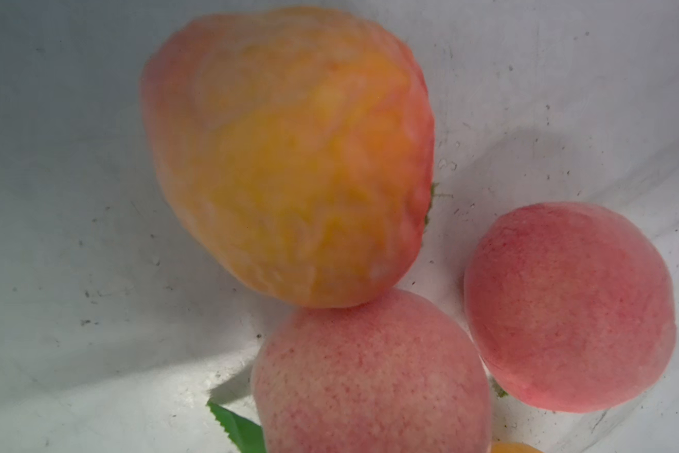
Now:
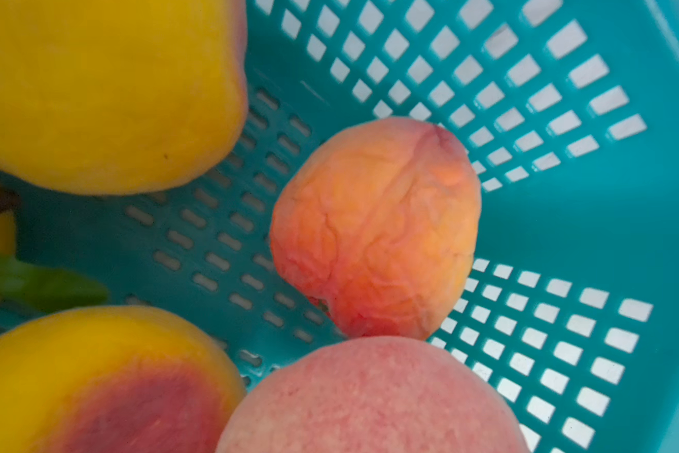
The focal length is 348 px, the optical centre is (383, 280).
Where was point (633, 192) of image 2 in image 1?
out of view
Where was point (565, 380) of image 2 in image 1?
out of view
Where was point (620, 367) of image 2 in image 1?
out of view
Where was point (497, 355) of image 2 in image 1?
out of view
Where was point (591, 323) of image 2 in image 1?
out of view
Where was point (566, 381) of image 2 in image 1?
out of view
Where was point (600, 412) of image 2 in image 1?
out of view
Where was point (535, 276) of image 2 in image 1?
out of view
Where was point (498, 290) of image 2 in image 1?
out of view
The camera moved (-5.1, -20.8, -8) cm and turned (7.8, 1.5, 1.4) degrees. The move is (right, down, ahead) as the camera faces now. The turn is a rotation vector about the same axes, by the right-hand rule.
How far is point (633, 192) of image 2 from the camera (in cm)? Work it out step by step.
In image 1: out of view, so can't triangulate
Estimated depth ≈ 11.7 cm
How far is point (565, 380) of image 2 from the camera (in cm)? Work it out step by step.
In image 1: out of view, so can't triangulate
Estimated depth ≈ 12.1 cm
